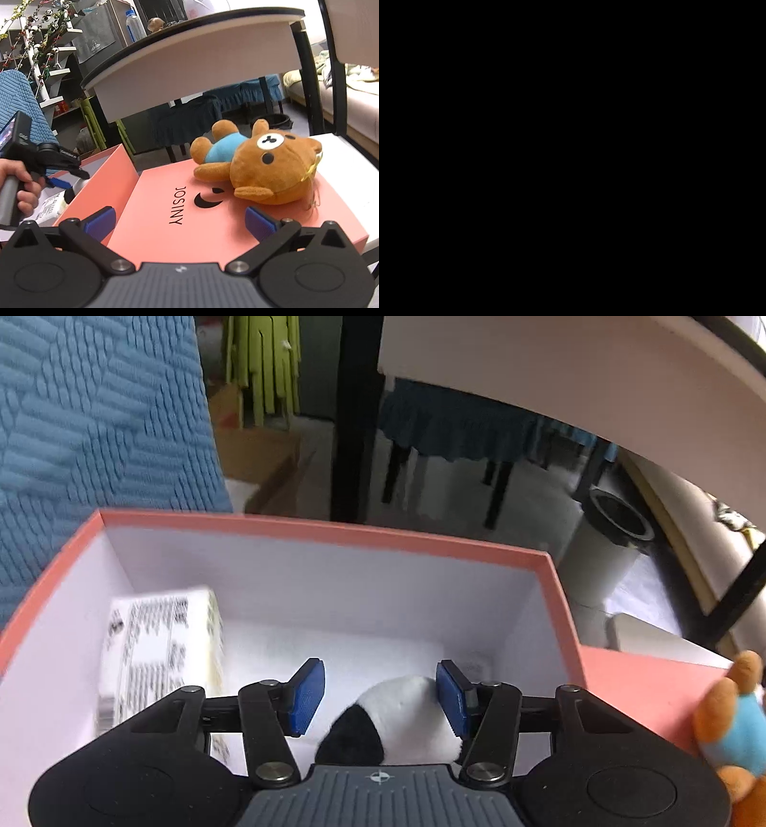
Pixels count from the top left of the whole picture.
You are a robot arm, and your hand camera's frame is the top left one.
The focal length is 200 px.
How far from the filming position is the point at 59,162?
0.920 feet

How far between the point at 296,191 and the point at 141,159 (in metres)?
1.872

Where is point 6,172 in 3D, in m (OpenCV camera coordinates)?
(-0.254, 0.024, 0.191)

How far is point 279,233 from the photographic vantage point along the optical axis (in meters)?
0.074

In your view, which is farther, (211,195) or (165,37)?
(165,37)

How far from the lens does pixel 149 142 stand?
6.778 ft

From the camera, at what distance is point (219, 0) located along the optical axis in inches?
19.41

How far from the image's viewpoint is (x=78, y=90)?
2.172 metres

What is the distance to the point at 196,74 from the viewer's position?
550mm

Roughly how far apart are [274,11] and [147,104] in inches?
19.12

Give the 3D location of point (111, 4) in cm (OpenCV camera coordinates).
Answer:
(-76.0, -152.0, 146.8)

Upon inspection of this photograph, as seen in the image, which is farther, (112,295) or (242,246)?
(242,246)

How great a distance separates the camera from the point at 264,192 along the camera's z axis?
7.61 inches

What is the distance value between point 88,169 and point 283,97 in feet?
6.638

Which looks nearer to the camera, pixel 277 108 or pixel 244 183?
pixel 244 183

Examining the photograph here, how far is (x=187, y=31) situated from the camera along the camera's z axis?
414mm

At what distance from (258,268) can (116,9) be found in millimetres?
2260
